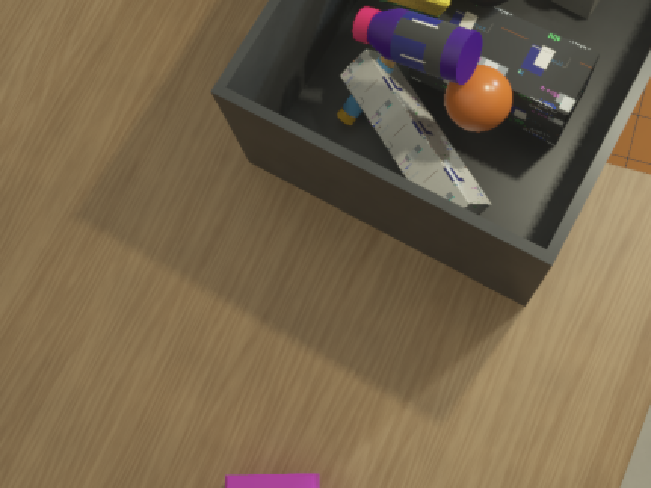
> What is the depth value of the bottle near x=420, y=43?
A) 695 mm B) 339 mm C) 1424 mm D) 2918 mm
A
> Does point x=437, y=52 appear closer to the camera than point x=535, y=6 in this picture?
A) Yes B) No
A
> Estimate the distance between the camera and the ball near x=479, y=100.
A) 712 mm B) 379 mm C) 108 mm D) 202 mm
A
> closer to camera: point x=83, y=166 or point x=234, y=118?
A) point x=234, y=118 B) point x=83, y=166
A
